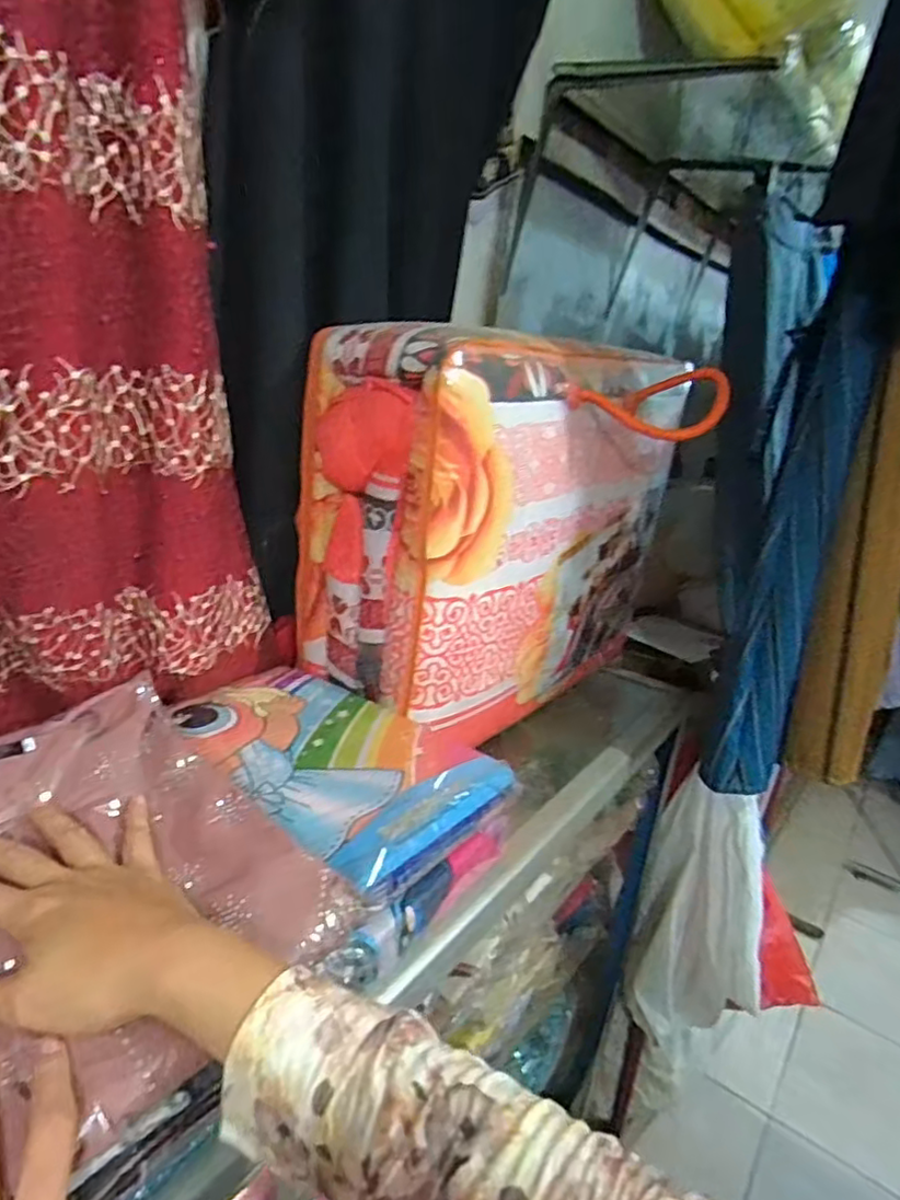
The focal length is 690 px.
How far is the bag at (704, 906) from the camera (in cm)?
101.0
